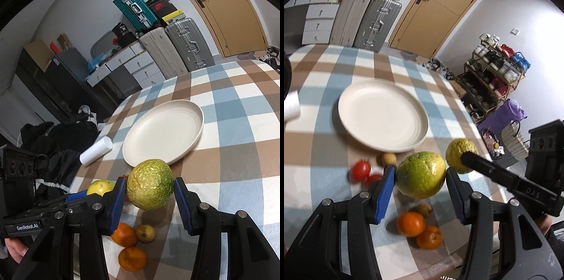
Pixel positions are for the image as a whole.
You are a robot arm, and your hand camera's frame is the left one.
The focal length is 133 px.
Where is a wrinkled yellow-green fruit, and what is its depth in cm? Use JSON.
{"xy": [150, 187], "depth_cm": 9.8}
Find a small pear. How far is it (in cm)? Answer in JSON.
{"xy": [146, 233], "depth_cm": 15.6}
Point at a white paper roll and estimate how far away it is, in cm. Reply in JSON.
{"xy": [96, 151], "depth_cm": 38.9}
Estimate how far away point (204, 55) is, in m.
1.101
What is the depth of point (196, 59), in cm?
116.8
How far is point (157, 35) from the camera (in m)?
1.034
